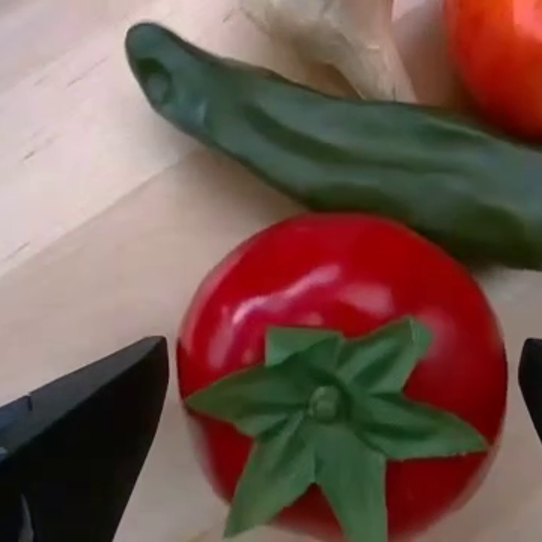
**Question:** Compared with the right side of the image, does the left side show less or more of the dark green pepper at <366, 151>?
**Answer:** Less

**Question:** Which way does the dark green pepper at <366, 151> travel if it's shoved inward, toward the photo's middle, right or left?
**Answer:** Left

